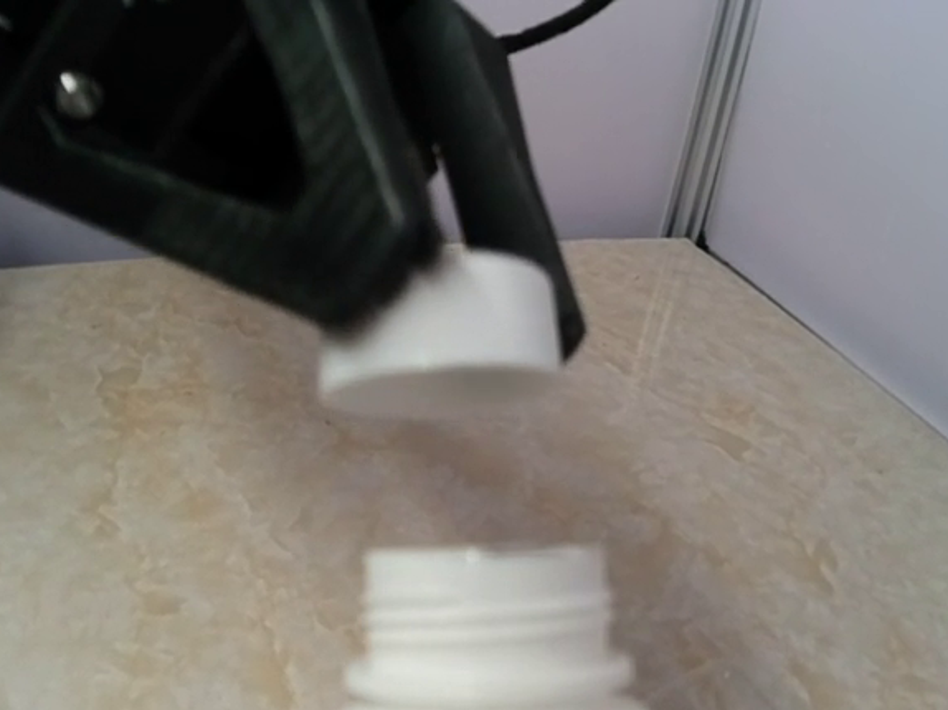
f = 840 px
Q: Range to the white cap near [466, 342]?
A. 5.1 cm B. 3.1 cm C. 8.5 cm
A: C.
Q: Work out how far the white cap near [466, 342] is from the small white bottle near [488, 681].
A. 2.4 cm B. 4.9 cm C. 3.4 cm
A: C.
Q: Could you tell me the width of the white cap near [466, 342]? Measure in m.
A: 0.026 m.
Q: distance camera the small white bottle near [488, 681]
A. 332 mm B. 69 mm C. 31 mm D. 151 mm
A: B.
